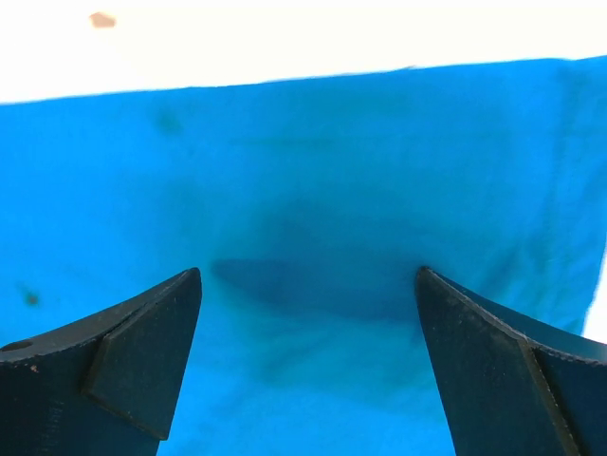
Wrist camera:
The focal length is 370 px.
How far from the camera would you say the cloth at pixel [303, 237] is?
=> Somewhere near 15.3 centimeters.
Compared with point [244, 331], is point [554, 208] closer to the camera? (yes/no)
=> yes
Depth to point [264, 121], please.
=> Depth: 14.0 centimeters.
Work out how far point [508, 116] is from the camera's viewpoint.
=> 12.9 centimeters or so.
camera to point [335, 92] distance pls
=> Point [335, 92] sits about 13.4 centimeters away.
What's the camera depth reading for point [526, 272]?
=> It's roughly 14.6 centimeters from the lens.
